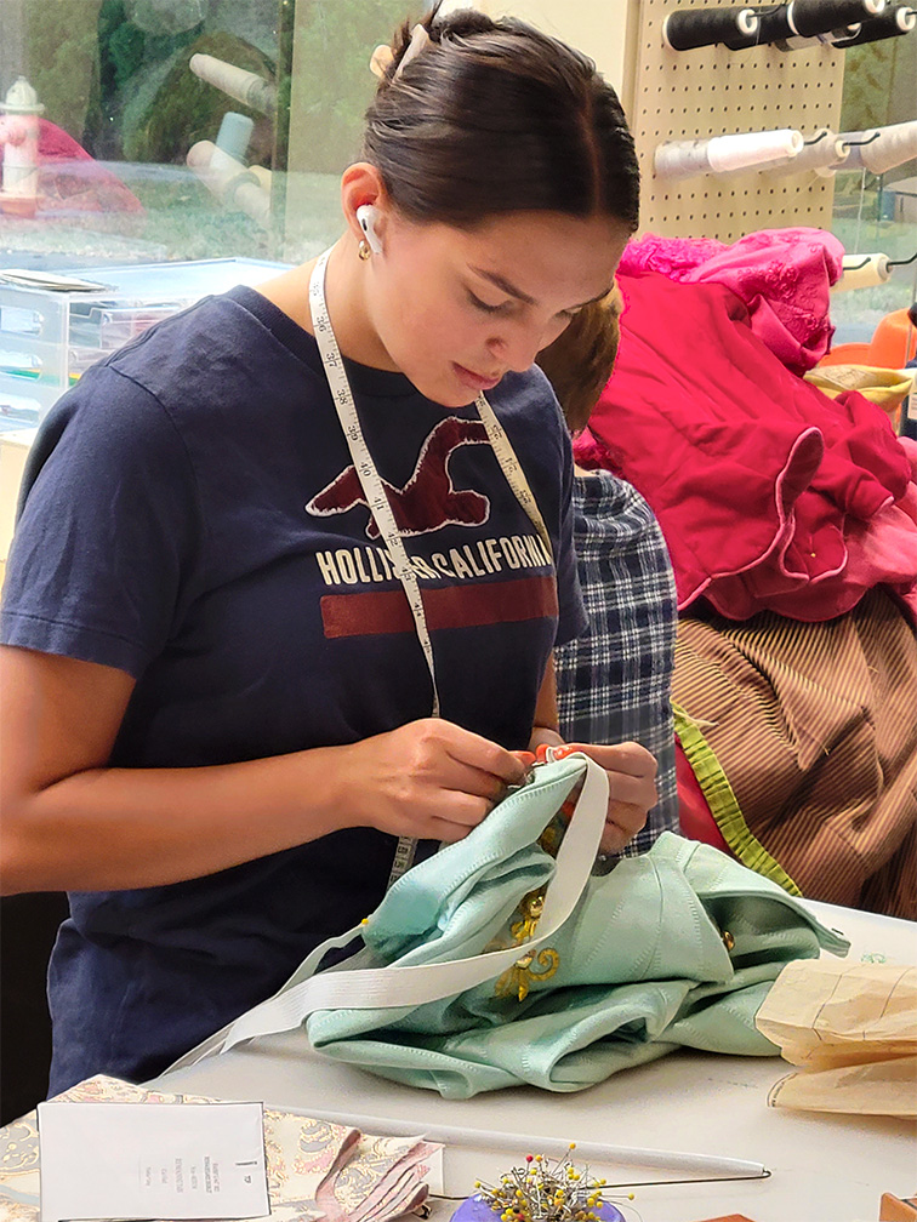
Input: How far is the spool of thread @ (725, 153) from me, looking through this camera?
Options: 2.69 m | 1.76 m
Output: 2.69 m
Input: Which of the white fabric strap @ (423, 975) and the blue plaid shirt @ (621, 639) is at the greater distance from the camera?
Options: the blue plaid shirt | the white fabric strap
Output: the blue plaid shirt
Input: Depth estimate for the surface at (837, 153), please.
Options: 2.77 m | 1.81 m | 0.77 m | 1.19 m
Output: 2.77 m
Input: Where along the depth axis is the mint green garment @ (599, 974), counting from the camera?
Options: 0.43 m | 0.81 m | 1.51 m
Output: 1.51 m
